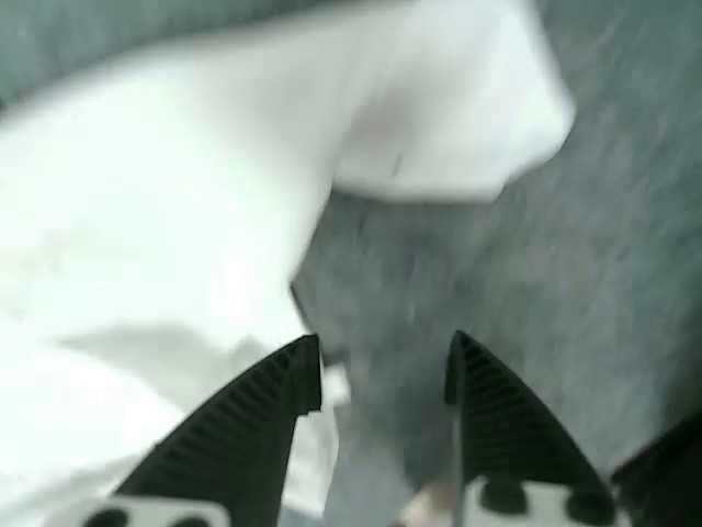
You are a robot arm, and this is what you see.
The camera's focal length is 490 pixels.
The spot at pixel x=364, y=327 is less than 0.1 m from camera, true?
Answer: No
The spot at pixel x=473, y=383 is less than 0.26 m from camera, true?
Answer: Yes
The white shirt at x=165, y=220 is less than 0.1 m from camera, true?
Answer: No
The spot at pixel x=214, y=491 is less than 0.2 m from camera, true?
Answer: Yes
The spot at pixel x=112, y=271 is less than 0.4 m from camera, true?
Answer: Yes
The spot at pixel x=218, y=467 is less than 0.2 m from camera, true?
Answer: Yes
